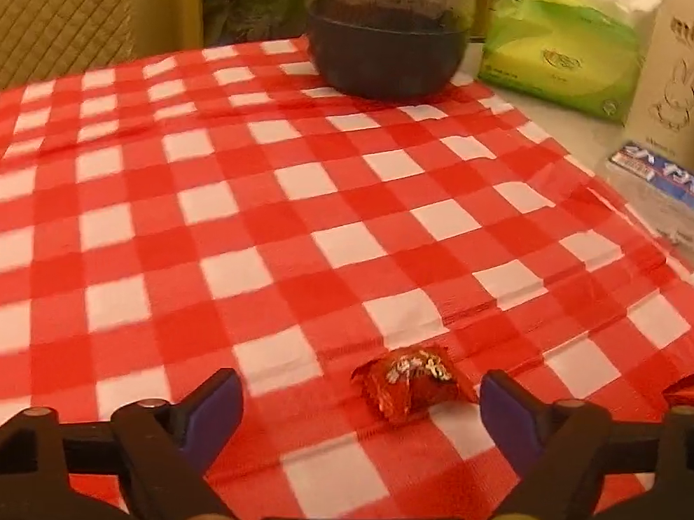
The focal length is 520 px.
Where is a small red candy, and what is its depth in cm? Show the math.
Location: (402, 384)
Endpoints: (403, 348), (422, 412)
Size in pixels = √((422 − 403)² + (412 − 348)²) = 67 px
Actual size ≈ 2.4 cm
Depth = focal length × actual size ÷ size in pixels = 520 × 2.4 ÷ 67 = 18.6 cm
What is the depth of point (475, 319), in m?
0.22
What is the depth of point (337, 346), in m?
0.20
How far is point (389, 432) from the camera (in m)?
0.17
